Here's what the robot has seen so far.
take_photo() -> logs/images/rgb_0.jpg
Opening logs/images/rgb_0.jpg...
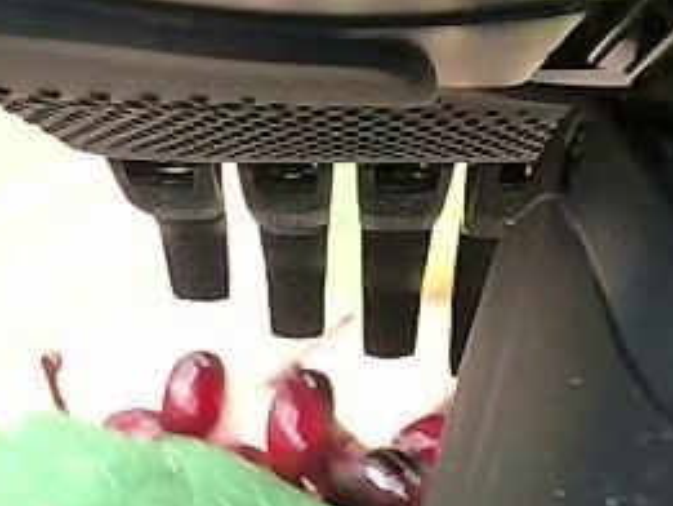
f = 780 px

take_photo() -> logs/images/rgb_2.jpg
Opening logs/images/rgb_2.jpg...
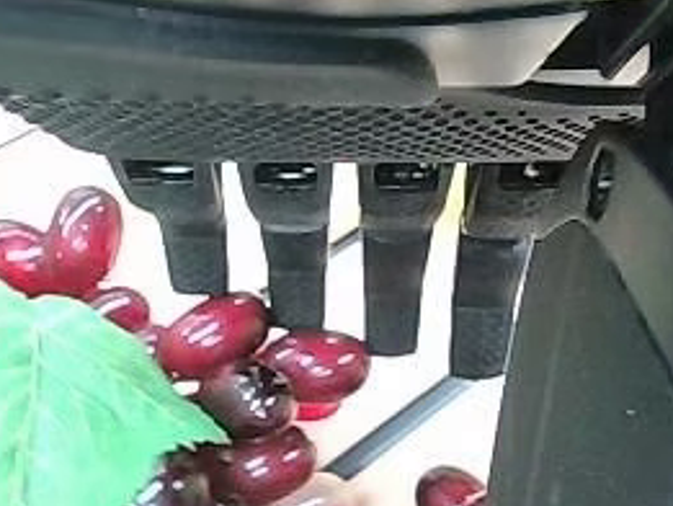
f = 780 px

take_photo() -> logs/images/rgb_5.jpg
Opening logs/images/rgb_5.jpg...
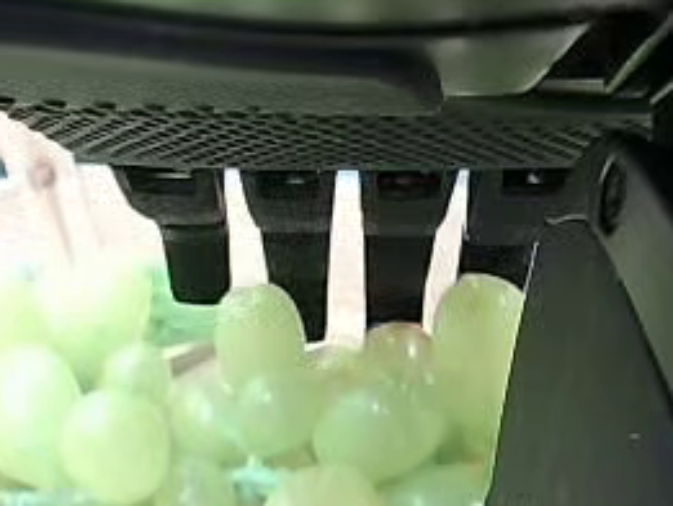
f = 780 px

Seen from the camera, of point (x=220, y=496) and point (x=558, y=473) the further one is point (x=220, y=496).
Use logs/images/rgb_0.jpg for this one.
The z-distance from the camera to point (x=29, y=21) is 6.2cm.
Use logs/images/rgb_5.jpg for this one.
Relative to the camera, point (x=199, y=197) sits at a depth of 13.2cm.
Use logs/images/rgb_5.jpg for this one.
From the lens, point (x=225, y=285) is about 15.0cm away.
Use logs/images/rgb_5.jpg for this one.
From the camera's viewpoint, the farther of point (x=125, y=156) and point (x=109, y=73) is point (x=125, y=156).
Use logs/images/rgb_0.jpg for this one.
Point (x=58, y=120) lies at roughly 8.7cm from the camera.
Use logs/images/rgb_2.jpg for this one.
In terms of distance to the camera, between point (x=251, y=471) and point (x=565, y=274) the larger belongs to point (x=251, y=471).
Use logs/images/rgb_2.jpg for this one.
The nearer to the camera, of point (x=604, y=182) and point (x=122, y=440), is point (x=604, y=182).
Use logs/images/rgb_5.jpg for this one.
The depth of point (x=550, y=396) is 6.9cm.
